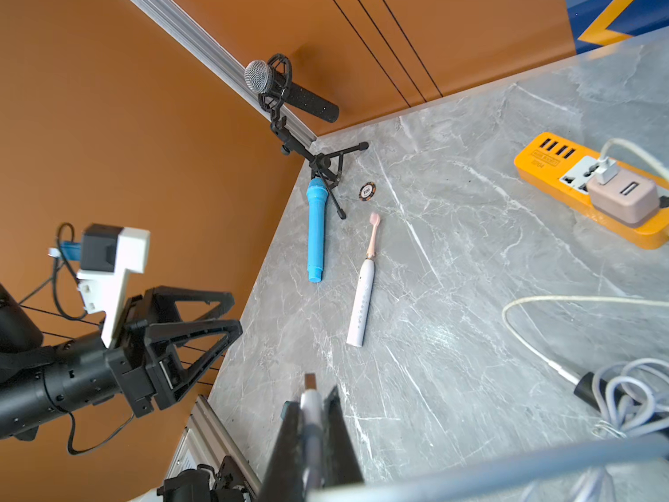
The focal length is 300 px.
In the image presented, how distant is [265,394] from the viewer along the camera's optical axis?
1.929ft

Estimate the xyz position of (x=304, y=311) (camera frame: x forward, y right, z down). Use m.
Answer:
(0.604, -0.063, 0.113)

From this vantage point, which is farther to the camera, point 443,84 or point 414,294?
point 443,84

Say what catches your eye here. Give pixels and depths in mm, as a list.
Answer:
- pinkish charger [622,197]: 272 mm

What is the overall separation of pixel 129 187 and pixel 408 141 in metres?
0.590

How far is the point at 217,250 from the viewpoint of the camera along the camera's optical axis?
0.755 meters

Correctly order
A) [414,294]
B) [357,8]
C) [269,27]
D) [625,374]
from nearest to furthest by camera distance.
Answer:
[625,374] → [414,294] → [357,8] → [269,27]

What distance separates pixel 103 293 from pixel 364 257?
398 millimetres

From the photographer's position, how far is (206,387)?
2.494 feet

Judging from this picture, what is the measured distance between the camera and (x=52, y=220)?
53.3cm

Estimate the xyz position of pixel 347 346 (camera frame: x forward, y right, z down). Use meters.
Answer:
(0.499, 0.019, 0.147)

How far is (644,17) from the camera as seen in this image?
39.4 cm

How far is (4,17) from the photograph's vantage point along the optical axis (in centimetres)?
46.4

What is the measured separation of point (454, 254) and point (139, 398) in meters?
0.399

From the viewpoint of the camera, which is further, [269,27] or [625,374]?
[269,27]

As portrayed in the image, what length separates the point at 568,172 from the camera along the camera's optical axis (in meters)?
0.353

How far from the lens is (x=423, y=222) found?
49.1 centimetres

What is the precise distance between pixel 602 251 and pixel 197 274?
74.0 cm
